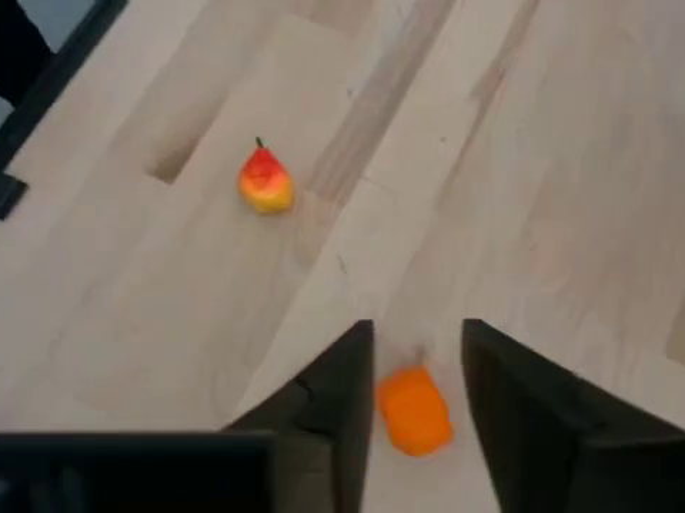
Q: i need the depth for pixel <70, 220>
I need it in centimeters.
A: 27.0
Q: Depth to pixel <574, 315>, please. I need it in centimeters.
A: 23.7
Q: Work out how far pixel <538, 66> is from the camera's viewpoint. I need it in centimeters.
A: 27.6
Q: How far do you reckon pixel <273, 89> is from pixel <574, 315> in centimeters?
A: 21.6
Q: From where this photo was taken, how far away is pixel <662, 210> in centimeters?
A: 24.8
